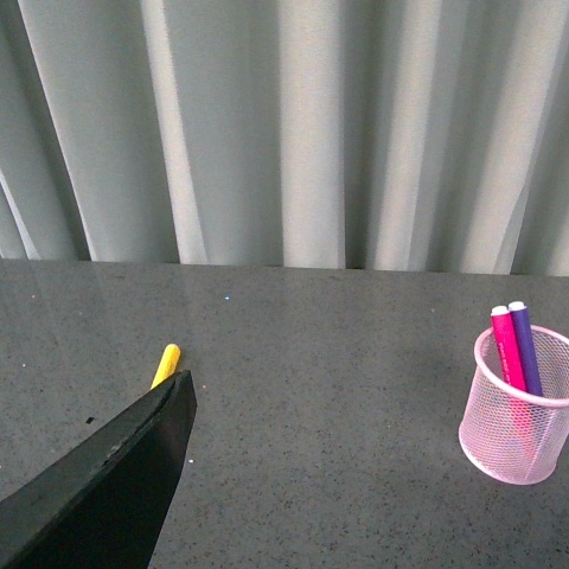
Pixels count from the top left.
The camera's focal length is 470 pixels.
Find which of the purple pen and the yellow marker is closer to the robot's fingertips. the purple pen
